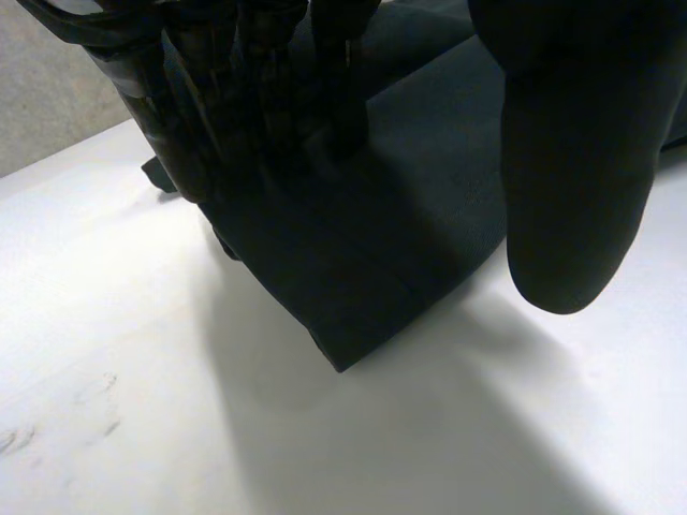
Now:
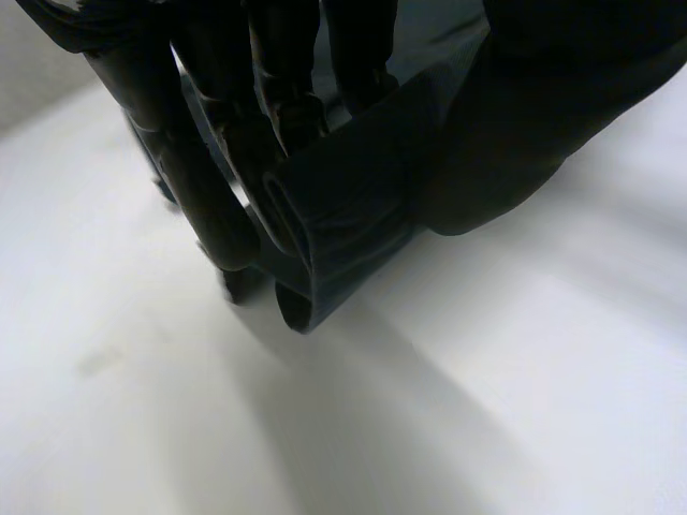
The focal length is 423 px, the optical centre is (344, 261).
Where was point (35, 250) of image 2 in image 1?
[55, 258]
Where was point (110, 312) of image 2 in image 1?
[105, 352]
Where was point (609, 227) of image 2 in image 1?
out of view
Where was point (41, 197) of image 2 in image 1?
[85, 201]
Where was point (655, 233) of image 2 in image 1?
out of view
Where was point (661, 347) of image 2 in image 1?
out of view
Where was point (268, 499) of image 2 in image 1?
out of view
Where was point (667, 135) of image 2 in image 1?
out of view
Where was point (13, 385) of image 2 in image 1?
out of view
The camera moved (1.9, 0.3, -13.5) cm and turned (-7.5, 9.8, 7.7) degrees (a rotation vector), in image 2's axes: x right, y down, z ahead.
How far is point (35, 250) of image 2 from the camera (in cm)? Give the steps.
Match in image 1: (55, 258)
Lens distortion: small
Without the rotation = (55, 258) rotated by (7.5, -9.8, -7.7) degrees = (-69, 248)
Parallax in x = -69 − 35 = -104 px
Pixels from centre = -69 − 344 = -413 px
Depth = (focal length × move right − pixels from centre × move ahead) / parallax = (423 × 1.9 − (-413) × (-13.5)) / (-104) = (803.7 − 5575.5) / (-104) = -4771.8 / (-104) = 45.9 cm
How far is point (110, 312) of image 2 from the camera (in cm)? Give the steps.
Match in image 1: (105, 352)
Lens distortion: small
Without the rotation = (105, 352) rotated by (7.5, -9.8, -7.7) degrees = (19, 342)
Parallax in x = 19 − 110 = -91 px
Pixels from centre = 19 − 344 = -325 px
Depth = (focal length × move right − pixels from centre × move ahead) / parallax = (423 × 1.9 − (-325) × (-13.5)) / (-91) = (803.7 − 4387.5) / (-91) = -3583.8 / (-91) = 39.4 cm
